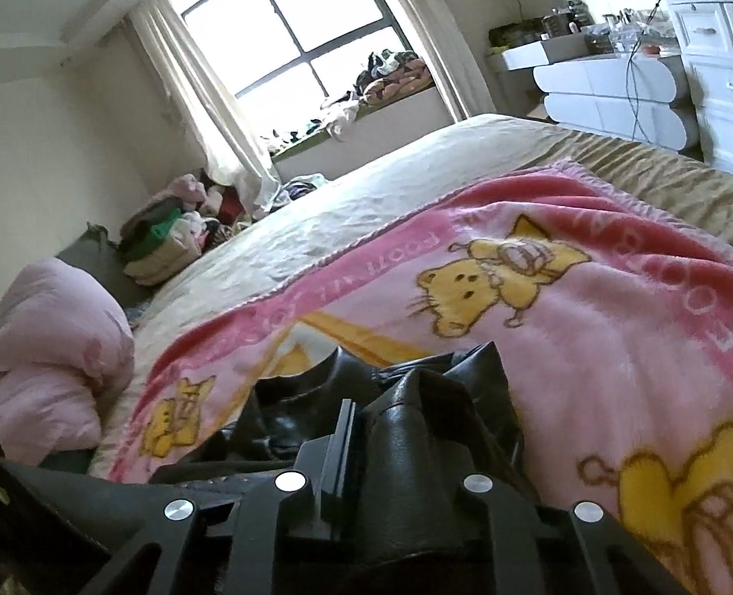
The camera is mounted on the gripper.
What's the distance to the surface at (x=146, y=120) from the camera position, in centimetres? Looks like 239.1 centimetres.
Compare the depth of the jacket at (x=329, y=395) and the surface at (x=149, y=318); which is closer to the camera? That would be the jacket at (x=329, y=395).
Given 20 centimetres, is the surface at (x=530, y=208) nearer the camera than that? nope
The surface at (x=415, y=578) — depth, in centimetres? Approximately 5.7 centimetres.
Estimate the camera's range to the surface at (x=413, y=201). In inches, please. I'd estimate 32.9 inches.
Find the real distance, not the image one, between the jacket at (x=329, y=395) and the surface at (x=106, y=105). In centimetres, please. Looks like 343.0 centimetres.
